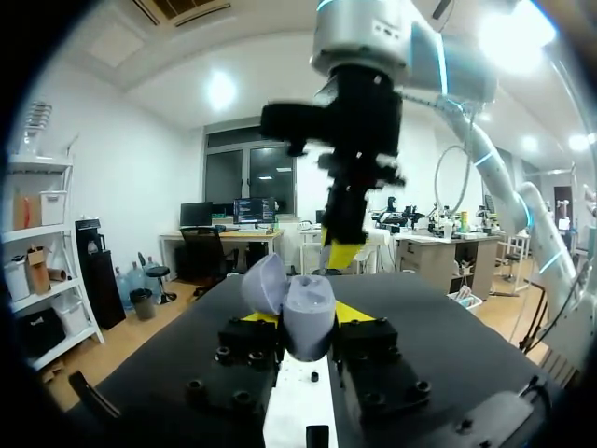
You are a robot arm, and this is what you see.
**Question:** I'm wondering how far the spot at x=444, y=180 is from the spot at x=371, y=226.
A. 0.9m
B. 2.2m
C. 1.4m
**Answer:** B

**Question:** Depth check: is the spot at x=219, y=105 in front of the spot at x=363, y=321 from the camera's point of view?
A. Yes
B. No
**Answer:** B

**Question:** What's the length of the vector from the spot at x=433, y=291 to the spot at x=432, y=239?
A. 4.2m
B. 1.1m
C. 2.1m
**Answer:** B

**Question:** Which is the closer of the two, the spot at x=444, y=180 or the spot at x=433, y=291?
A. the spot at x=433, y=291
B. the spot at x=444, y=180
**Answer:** A

